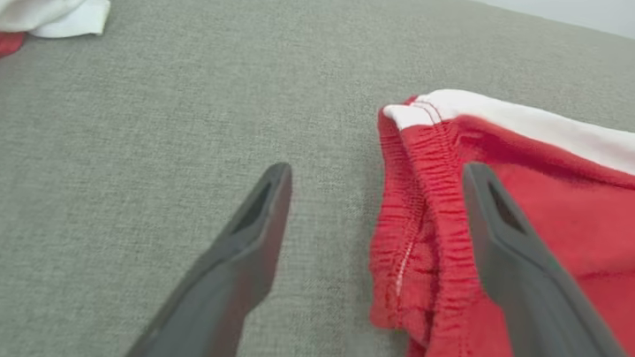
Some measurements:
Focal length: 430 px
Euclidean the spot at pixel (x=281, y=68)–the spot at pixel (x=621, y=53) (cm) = 34
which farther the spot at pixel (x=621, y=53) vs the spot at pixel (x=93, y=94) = spot at pixel (x=621, y=53)
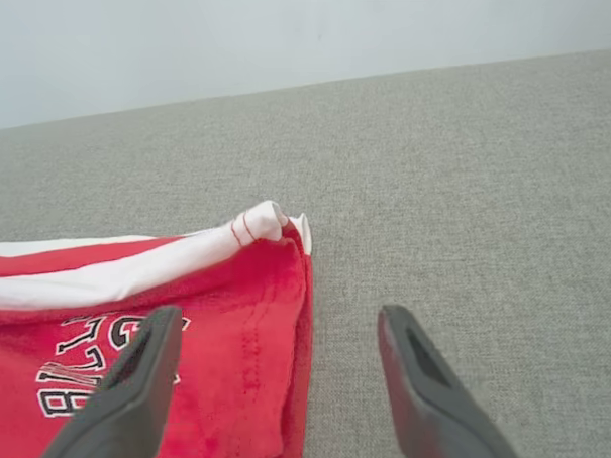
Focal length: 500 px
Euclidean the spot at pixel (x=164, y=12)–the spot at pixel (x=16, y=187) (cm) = 30
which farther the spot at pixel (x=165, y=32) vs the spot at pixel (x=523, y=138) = spot at pixel (x=165, y=32)
